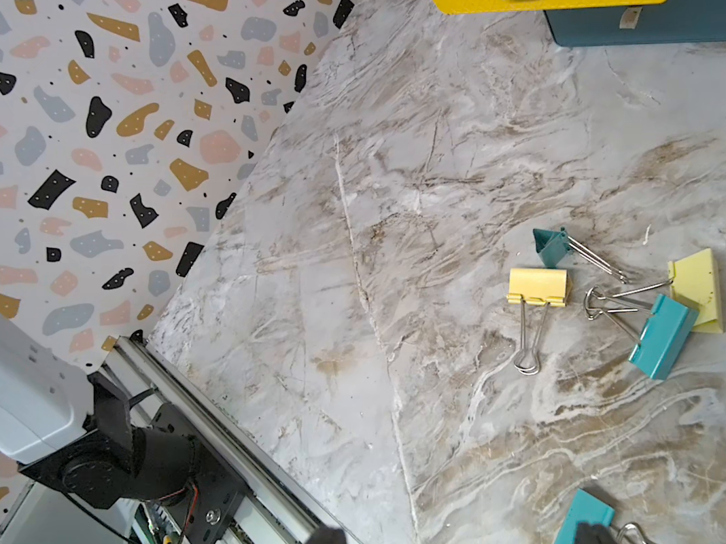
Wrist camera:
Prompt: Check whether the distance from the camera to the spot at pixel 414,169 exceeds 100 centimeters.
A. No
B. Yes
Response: A. No

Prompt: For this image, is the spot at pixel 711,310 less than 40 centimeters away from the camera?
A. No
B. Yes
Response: B. Yes

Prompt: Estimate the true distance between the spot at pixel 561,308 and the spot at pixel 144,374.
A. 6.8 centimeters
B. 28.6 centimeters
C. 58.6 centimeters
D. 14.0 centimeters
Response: C. 58.6 centimeters

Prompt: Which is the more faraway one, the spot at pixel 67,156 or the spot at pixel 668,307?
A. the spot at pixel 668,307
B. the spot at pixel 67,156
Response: B. the spot at pixel 67,156

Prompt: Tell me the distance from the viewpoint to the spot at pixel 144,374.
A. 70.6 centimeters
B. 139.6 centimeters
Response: A. 70.6 centimeters

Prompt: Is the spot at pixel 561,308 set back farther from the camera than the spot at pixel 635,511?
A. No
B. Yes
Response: B. Yes

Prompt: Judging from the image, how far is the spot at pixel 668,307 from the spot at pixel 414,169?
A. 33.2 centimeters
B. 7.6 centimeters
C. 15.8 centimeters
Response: A. 33.2 centimeters

